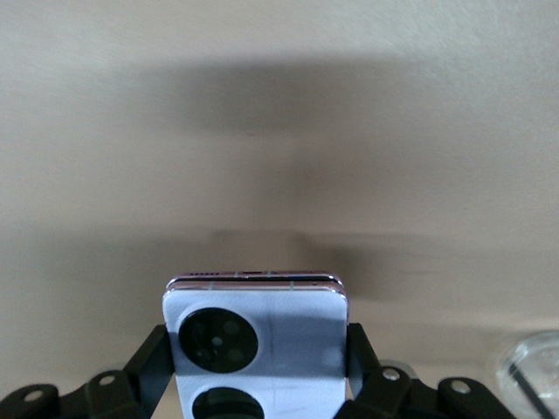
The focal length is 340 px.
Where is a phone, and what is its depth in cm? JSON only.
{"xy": [257, 338], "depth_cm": 13.4}
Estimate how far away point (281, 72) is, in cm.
15.7
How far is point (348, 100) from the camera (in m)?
0.157
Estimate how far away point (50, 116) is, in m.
0.189
